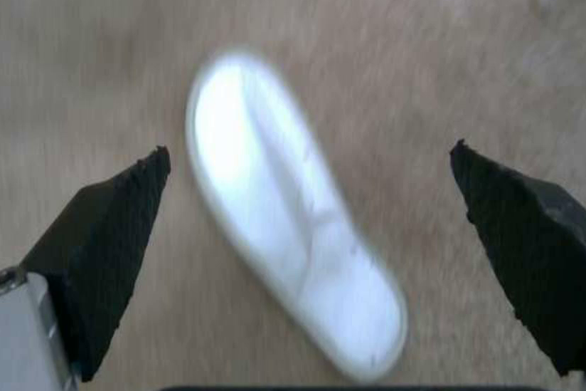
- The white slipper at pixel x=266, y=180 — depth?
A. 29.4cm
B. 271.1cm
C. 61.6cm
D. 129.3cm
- A
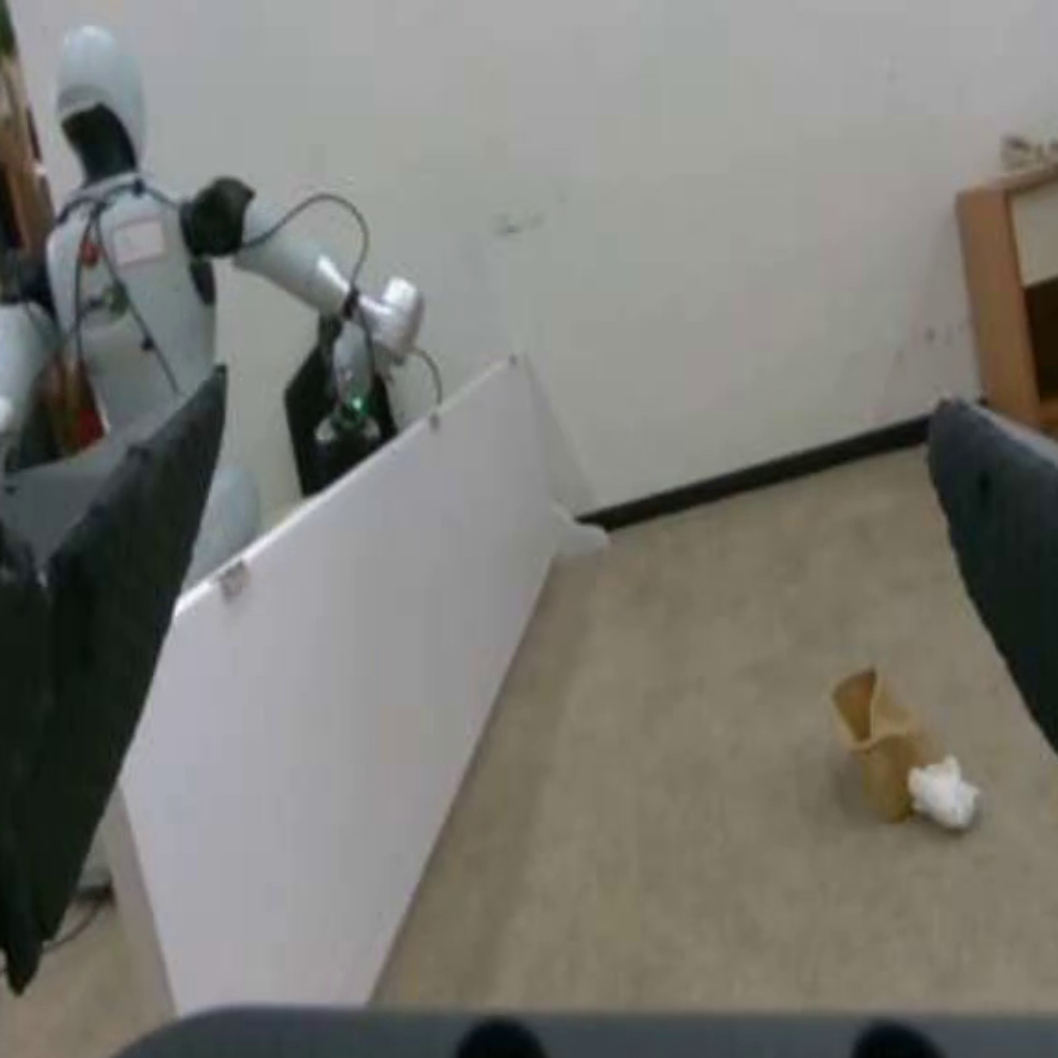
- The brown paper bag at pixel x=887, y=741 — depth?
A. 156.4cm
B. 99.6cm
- B
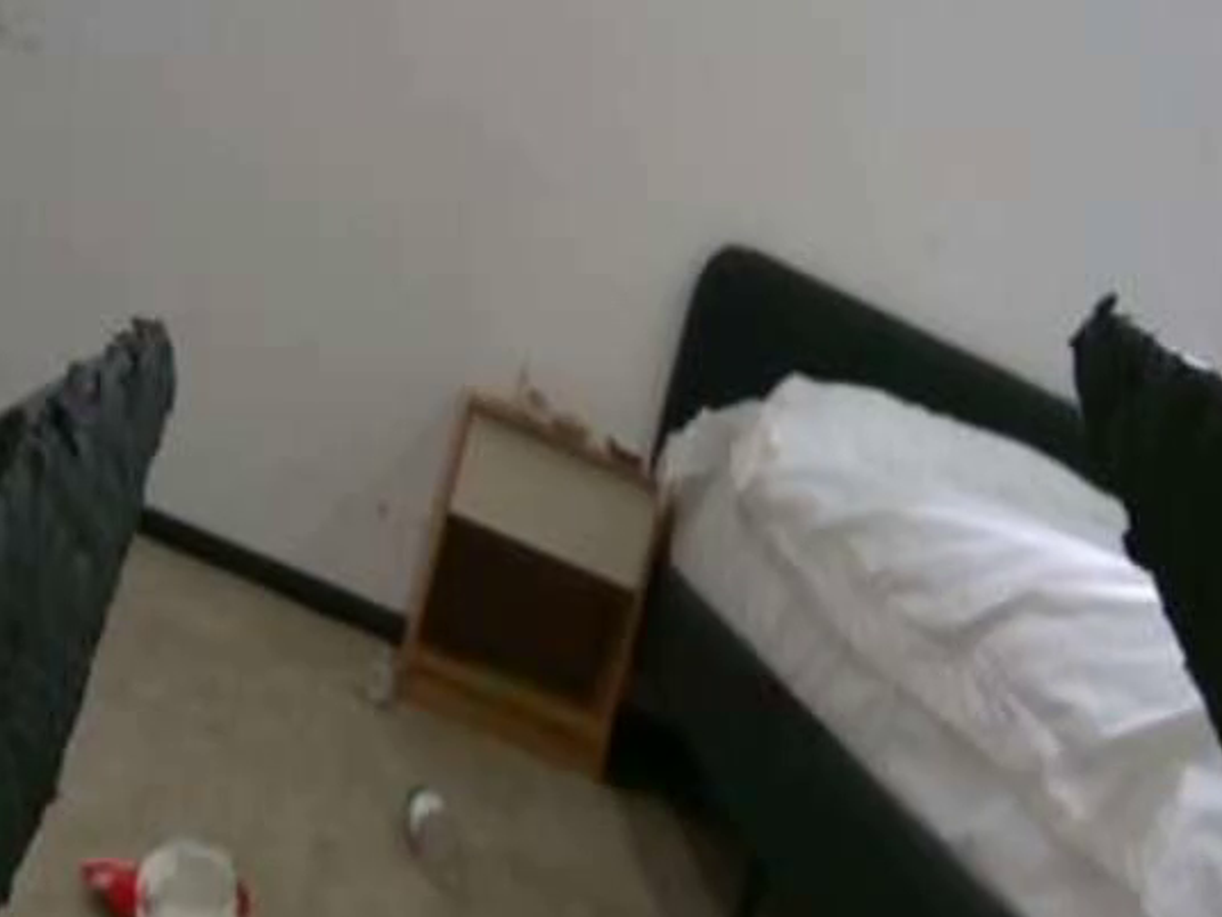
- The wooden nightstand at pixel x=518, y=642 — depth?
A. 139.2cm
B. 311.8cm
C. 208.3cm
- C
